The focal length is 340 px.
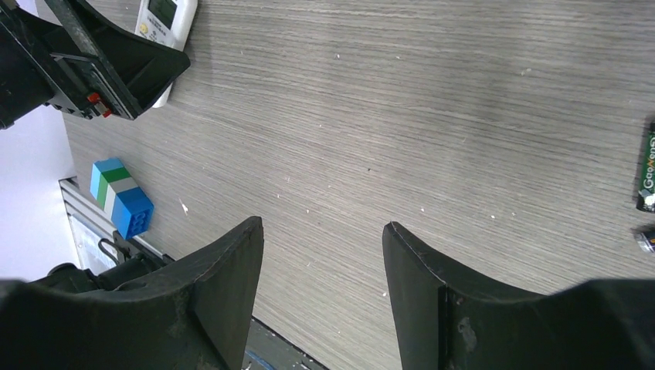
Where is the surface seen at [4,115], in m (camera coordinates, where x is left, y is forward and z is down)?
(0.220, 0.225, -0.048)

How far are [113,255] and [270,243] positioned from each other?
399 mm

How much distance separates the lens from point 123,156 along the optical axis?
0.463 meters

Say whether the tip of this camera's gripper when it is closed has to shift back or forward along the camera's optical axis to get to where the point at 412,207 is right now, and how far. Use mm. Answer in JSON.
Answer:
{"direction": "forward", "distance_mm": 87}

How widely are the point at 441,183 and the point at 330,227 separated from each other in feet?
0.349

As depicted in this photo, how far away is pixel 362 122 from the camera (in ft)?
0.782

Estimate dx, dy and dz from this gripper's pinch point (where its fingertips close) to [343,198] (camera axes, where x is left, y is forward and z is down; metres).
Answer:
(-0.014, 0.120, -0.007)

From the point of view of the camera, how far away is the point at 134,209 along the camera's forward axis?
1.444 ft

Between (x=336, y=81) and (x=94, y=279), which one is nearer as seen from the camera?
(x=336, y=81)

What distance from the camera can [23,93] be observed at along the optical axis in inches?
9.04

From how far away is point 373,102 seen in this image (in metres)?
0.229

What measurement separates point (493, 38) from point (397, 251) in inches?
5.40

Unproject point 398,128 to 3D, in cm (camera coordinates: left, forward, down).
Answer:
(-4.7, 22.4, -3.9)

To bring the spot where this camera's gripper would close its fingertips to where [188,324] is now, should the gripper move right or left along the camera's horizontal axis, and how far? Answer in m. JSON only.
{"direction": "left", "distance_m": 0.026}

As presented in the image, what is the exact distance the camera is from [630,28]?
14.8 centimetres

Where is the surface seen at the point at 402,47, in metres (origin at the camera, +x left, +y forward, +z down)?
(-0.045, 0.206, -0.086)

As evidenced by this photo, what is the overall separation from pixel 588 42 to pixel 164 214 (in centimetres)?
46.3

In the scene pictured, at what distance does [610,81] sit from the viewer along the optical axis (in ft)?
0.516

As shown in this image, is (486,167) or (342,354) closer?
(486,167)

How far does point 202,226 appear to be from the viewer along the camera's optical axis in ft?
1.319

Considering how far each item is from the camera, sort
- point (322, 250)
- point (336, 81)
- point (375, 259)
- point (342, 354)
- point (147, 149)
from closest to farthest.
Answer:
point (336, 81) → point (375, 259) → point (322, 250) → point (342, 354) → point (147, 149)

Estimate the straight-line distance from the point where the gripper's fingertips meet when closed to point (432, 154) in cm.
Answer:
10.4

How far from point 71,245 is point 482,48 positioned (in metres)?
0.843

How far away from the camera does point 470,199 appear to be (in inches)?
8.36

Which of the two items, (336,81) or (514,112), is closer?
(514,112)

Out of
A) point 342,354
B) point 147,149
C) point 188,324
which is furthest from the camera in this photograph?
point 147,149

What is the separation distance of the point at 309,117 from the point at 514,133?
144mm
